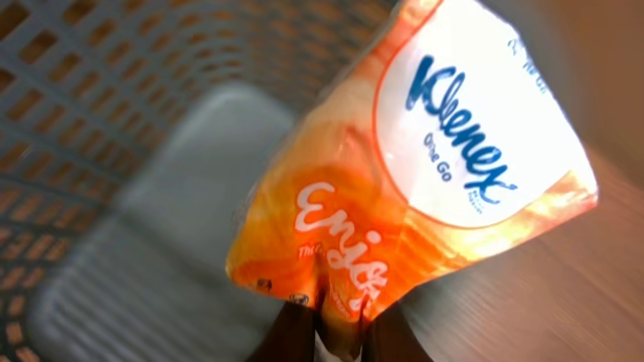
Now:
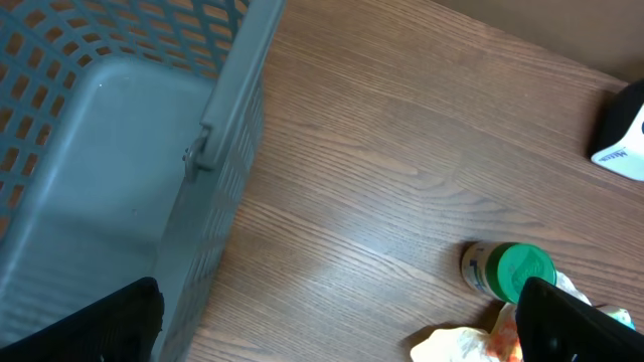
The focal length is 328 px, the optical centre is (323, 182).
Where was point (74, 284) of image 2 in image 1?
[130, 296]
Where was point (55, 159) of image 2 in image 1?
[154, 164]
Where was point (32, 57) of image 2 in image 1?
[179, 72]
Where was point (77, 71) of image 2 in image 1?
[205, 86]
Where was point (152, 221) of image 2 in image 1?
[225, 257]
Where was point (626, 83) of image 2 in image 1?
out of view
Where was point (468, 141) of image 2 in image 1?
[555, 272]
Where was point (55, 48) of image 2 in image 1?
[199, 66]
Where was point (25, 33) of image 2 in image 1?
[185, 51]
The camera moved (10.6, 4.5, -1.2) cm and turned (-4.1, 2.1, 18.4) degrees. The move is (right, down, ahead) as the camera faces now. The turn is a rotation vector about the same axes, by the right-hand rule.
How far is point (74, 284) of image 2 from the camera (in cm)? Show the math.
In image 1: (130, 296)
Lens distortion: small
Corrected for the turn = (130, 296) rotated by (4.1, -2.1, -18.4) degrees = (162, 329)
Shift in x = 162 − 74 = 88 px
Pixels from centre = 162 − 323 = -161 px
Depth = (focal length × move right − pixels from centre × move ahead) / shift = (328 × 10.6 − (-161) × (-1.2)) / 88 = (3476.8 − 193.2) / 88 = 3283.6 / 88 = 37.3 cm
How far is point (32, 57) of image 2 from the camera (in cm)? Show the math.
In image 1: (179, 72)
Lens distortion: small
Corrected for the turn = (179, 72) rotated by (4.1, -2.1, -18.4) degrees = (129, 99)
Shift in x = 129 − 32 = 97 px
Pixels from centre = 129 − 323 = -194 px
Depth = (focal length × move right − pixels from centre × move ahead) / shift = (328 × 10.6 − (-194) × (-1.2)) / 97 = (3476.8 − 232.8) / 97 = 3244 / 97 = 33.4 cm
